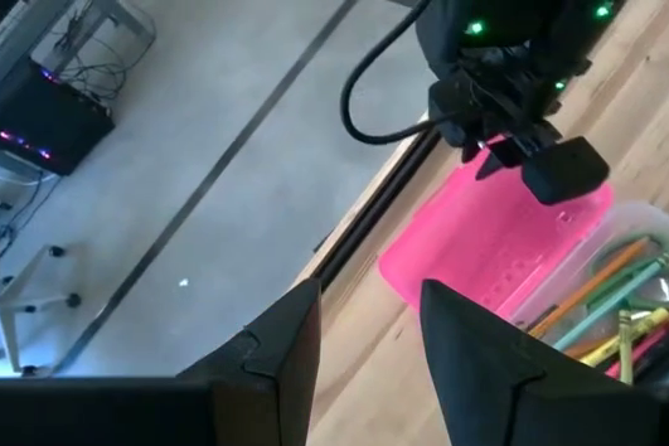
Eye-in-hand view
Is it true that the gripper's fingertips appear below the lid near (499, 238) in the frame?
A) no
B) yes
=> B
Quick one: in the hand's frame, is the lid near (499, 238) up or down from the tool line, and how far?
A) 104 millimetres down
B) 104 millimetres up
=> A
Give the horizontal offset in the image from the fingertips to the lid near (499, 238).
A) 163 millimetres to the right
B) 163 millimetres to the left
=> A
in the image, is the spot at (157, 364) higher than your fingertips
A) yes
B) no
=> B
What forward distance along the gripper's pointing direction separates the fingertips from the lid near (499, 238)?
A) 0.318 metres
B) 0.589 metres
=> A
